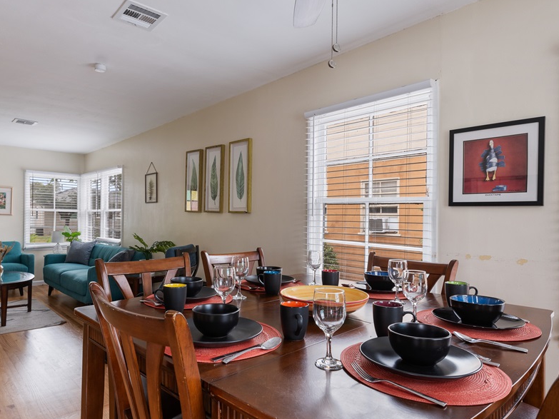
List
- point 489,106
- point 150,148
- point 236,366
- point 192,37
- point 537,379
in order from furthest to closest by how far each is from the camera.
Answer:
point 150,148 > point 192,37 > point 489,106 > point 537,379 > point 236,366

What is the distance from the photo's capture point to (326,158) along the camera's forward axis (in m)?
2.98

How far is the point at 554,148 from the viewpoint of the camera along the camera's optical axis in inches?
76.9

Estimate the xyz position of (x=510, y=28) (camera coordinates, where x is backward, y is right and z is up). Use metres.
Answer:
(-2.11, 1.20, 0.95)

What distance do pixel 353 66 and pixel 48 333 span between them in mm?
3905

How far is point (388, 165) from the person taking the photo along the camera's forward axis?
2.61 metres

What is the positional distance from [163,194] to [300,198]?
7.86 feet

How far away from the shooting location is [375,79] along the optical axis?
2.67 meters

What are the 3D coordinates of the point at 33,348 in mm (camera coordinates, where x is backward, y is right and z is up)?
(-3338, -2297, -1297)

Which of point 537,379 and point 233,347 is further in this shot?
point 537,379

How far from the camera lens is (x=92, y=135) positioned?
554 centimetres

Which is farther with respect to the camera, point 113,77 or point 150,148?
point 150,148

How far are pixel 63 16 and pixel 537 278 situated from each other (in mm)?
3040

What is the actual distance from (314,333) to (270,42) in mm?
2155

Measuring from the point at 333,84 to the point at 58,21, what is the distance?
1906 millimetres

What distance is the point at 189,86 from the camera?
356 cm

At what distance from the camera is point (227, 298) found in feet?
4.67

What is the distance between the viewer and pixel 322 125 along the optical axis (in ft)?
9.83

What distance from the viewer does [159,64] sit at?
3.04m

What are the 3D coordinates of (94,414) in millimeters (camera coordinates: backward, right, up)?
(-1416, -728, -805)

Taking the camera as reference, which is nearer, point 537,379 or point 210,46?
point 537,379

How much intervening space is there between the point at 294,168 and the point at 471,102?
1377 mm

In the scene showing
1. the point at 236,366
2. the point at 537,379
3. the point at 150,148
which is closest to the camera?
the point at 236,366
